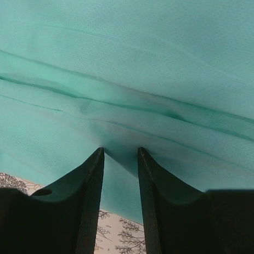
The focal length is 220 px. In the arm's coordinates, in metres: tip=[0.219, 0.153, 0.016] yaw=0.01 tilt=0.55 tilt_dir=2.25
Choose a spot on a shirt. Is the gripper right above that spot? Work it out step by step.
Shirt: at (128, 89)
Spot straight below the gripper: (121, 150)
Gap right in the picture ≈ 0.004 m
Gap up in the picture ≈ 0.044 m
Picture right, in the arm's axes = (cos(yaw), sin(yaw)) = (cos(0.01), sin(0.01)) = (1.000, 0.010)
Picture up, in the arm's axes = (-sin(yaw), cos(yaw)) = (-0.010, 1.000)
Move = gap right * picture right + gap up * picture up = 0.004 * (1.000, 0.010) + 0.044 * (-0.010, 1.000) = (0.004, 0.044) m
Goal = tip + move = (0.219, 0.153) + (0.004, 0.044) = (0.223, 0.197) m
Distance to move = sqrt(0.004^2 + 0.044^2) = 0.044 m
Lined up (within 0.02 m)? 0.044 >= 0.02, so no
